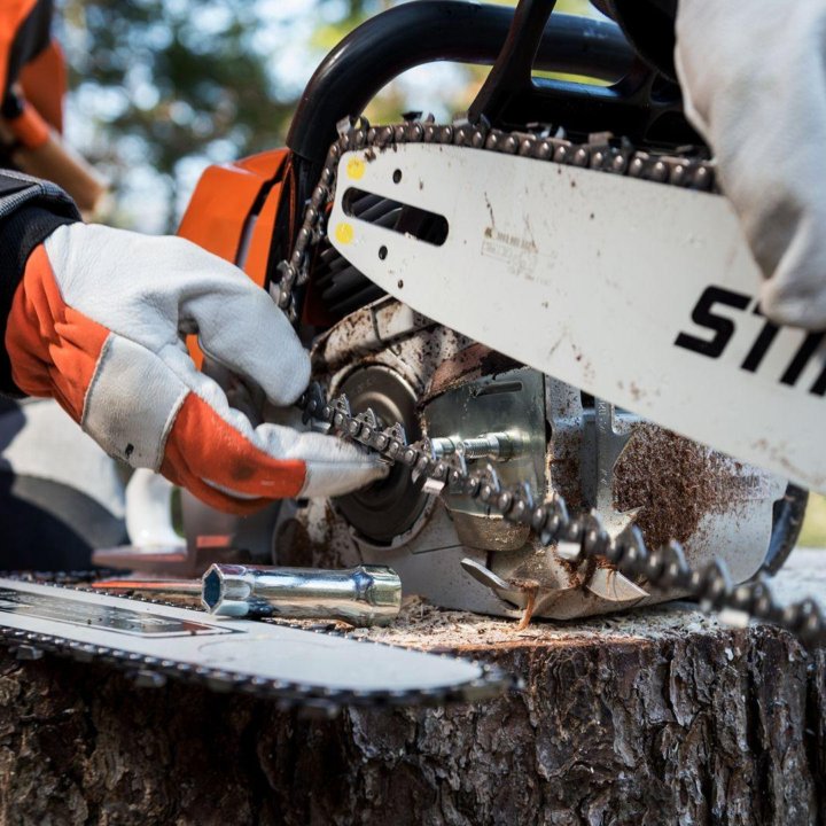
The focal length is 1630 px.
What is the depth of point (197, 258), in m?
0.733
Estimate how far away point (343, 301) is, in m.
0.794
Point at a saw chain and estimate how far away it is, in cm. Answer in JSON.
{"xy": [486, 481], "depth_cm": 68.0}
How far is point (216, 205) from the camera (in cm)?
82.8
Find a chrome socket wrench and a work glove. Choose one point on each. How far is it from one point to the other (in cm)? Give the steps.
Chrome socket wrench: at (303, 593), depth ≈ 69.6 cm
Work glove: at (150, 375), depth ≈ 70.1 cm
Difference across the image ≈ 11.4 cm
Depth difference = 70.1 − 69.6 = 0.5 cm
Distance = √(difference across the image² + depth difference²) = √(11.4² + 0.5²) = 11.4 cm
